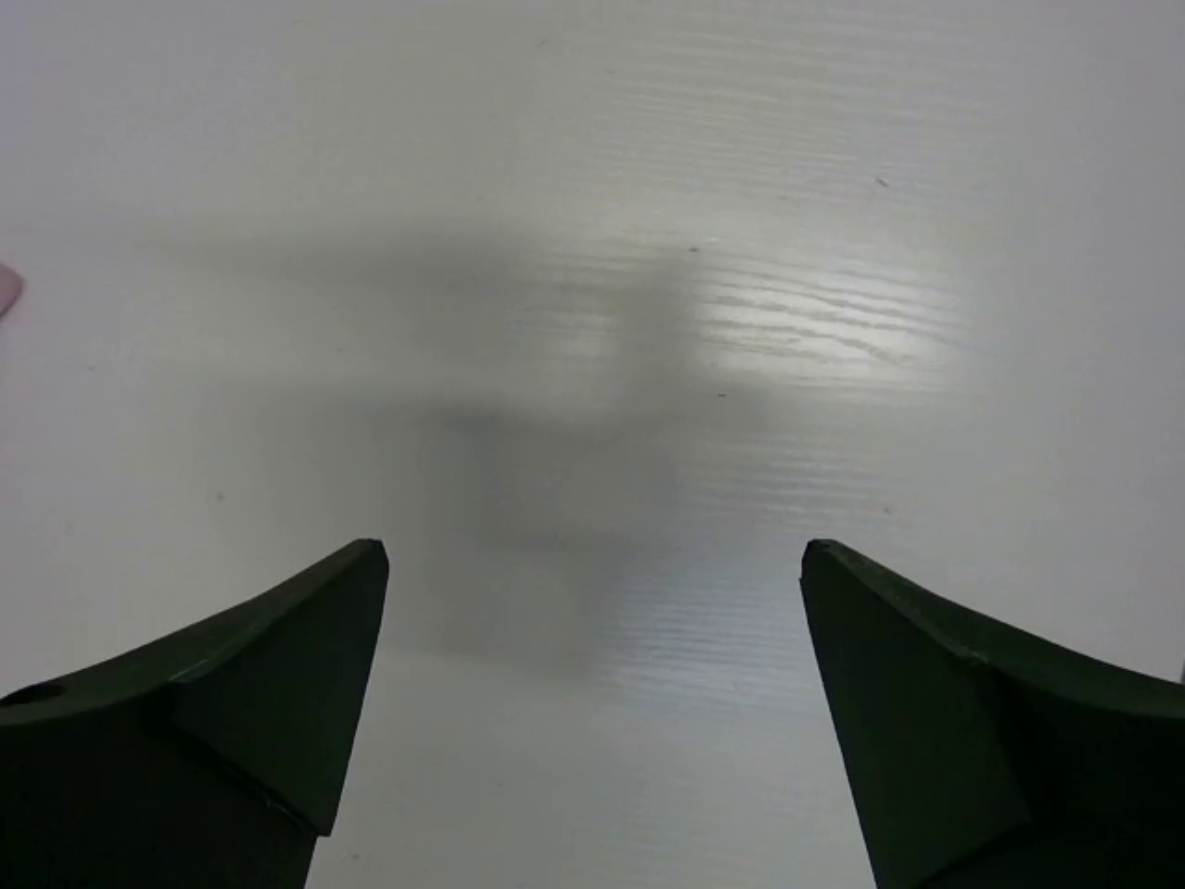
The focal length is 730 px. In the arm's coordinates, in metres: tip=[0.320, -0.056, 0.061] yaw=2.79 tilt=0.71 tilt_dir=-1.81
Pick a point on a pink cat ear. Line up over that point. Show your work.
Pink cat ear: pixel (10, 282)
Going straight down, the gripper lands at: (617, 484)
Offset right in the picture ~ -0.192 m
Offset up in the picture ~ 0.063 m
Picture right, in the arm's axes = (cos(yaw), sin(yaw)) = (cos(2.79), sin(2.79)) = (-0.939, 0.344)
Picture up, in the arm's axes = (-sin(yaw), cos(yaw)) = (-0.344, -0.939)
Move = offset right * picture right + offset up * picture up = -0.192 * (-0.939, 0.344) + 0.063 * (-0.344, -0.939) = (0.159, -0.125) m
Target = tip + move = (0.320, -0.056) + (0.159, -0.125) = (0.479, -0.181) m
Length of the move = sqrt(0.159**2 + (-0.125)**2) = 0.202 m
Lined up before moving (within 0.02 m)? 0.202 >= 0.02, so no
